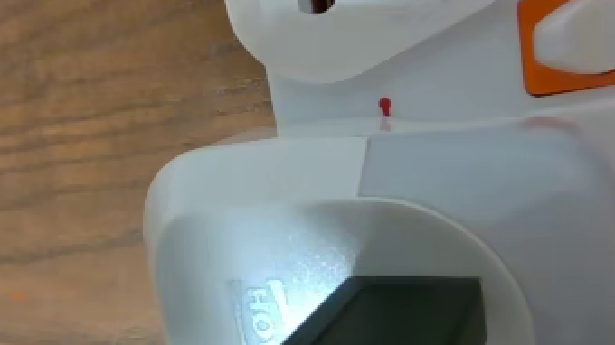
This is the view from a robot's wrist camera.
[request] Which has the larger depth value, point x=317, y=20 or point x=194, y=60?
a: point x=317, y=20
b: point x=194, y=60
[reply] b
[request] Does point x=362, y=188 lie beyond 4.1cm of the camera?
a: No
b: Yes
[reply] b
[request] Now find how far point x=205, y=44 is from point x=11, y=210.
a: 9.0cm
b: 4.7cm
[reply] a
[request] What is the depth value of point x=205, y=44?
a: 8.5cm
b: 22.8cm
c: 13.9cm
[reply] c
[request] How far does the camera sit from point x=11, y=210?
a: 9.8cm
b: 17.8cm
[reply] b
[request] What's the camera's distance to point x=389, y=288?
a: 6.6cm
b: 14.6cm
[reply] a
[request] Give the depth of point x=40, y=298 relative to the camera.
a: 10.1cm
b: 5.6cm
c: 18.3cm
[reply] c
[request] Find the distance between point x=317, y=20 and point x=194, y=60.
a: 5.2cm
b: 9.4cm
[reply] a
